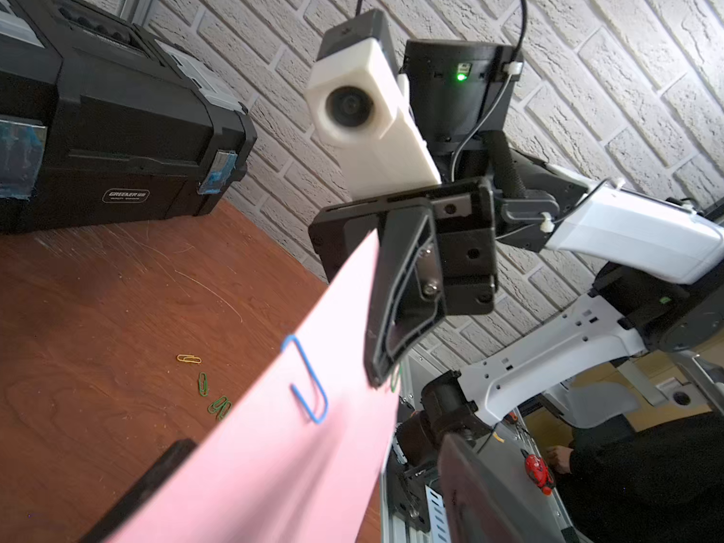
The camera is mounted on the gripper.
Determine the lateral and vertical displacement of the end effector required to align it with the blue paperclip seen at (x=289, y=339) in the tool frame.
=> Jog 0.01 meters left and 0.03 meters up.
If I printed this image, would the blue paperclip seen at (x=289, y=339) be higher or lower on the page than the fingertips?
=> The blue paperclip seen at (x=289, y=339) is higher in the image.
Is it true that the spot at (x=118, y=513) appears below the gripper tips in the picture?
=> Yes.
